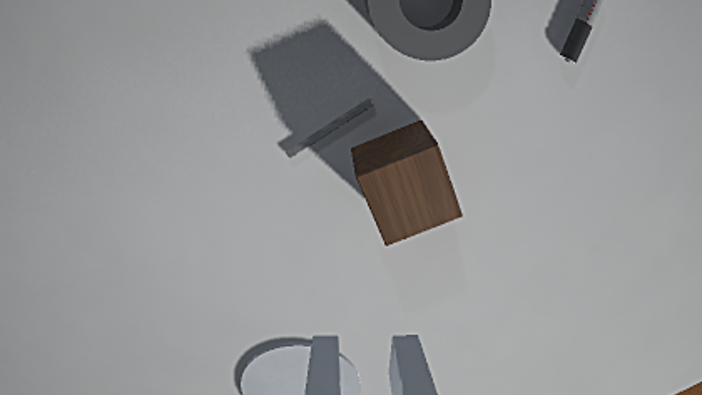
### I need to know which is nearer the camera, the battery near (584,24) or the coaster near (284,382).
battery

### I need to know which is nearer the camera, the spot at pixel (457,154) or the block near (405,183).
block near (405,183)

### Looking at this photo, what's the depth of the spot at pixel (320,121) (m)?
0.272

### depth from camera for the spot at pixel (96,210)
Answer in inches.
11.3

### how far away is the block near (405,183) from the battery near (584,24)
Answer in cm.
13.4

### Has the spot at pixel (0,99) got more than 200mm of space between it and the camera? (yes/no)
yes

